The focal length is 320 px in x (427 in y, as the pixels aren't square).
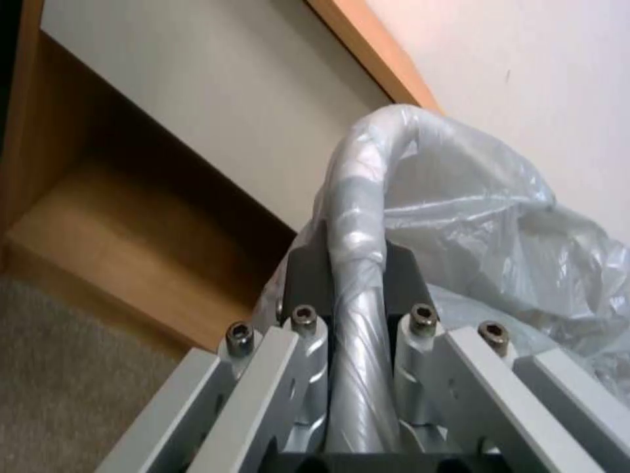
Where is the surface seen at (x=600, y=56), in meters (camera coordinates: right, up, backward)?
(0.525, 0.249, -0.586)

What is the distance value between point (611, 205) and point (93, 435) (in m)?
1.037

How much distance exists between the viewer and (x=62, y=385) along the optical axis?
390mm

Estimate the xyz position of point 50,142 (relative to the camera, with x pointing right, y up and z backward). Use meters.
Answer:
(-0.307, 0.081, -0.367)

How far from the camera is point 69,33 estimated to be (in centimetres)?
26.6

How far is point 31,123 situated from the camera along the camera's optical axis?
316 millimetres

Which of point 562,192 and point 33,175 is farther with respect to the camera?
point 562,192

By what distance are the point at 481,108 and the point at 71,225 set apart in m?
0.709

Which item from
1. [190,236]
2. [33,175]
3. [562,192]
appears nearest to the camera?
[33,175]

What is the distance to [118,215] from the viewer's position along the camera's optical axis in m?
0.480

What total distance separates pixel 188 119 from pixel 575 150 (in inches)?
30.11

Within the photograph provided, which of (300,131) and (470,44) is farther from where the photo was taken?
(470,44)

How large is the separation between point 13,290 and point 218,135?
332 millimetres

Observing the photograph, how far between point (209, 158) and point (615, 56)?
73.6 cm

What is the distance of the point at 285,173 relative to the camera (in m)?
0.324

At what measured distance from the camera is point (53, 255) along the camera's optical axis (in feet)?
1.294

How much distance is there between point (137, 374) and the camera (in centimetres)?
45.0

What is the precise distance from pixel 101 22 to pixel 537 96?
27.92 inches

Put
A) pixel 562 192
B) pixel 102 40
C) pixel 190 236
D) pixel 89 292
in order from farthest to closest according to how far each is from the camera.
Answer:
pixel 562 192
pixel 190 236
pixel 89 292
pixel 102 40

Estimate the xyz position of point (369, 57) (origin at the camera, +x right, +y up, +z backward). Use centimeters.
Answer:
(4.3, 10.6, -25.4)

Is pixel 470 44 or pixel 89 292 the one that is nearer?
pixel 89 292

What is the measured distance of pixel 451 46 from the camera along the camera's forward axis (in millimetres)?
579

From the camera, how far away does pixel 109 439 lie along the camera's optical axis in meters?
0.393
